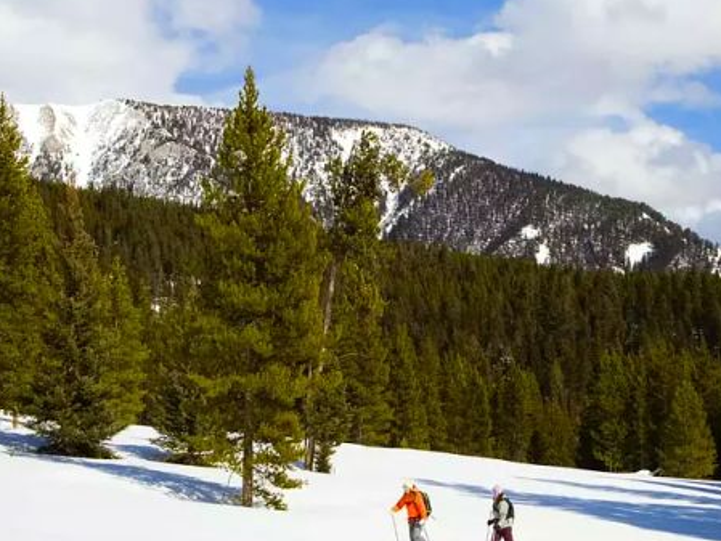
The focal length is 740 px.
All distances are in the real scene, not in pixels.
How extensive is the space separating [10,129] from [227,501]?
20.6 metres

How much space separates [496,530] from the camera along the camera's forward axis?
16.3 metres

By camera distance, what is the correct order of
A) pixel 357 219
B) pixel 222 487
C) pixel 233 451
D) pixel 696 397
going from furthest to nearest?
1. pixel 696 397
2. pixel 357 219
3. pixel 222 487
4. pixel 233 451

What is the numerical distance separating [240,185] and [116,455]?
14.7 metres

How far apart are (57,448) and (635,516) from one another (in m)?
22.1

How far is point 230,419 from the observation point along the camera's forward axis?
21876 mm

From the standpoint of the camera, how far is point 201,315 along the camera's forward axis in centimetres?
2168

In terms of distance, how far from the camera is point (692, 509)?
3081 centimetres

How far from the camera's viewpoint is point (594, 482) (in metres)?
40.9

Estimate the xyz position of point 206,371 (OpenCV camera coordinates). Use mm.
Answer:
(-4523, 2986, 21885)

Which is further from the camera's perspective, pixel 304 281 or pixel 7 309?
pixel 7 309

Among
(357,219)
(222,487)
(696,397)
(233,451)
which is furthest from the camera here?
(696,397)

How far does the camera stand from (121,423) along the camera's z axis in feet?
101

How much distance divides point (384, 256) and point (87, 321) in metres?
12.0

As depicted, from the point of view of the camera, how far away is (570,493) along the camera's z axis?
3366cm

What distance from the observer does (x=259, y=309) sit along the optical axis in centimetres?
2117

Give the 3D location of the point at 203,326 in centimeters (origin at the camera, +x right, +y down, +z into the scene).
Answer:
(-448, 162, 2133)

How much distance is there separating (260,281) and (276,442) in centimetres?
468

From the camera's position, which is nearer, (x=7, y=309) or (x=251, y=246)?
(x=251, y=246)

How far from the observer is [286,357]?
21837mm

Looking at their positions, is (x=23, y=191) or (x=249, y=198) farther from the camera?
(x=23, y=191)

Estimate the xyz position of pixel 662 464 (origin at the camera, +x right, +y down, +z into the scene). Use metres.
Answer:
(26.58, 17.10, 63.45)

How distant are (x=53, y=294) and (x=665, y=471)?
52878 millimetres
